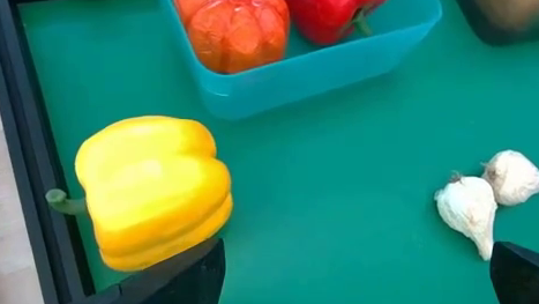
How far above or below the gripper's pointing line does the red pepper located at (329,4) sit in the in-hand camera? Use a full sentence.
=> To line the gripper up with the red pepper located at (329,4) in its own frame, it must move 9 cm up.
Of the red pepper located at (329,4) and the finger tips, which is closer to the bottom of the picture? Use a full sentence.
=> The finger tips are nearer the bottom of the picture than the red pepper located at (329,4).
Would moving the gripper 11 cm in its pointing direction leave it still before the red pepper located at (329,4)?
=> yes
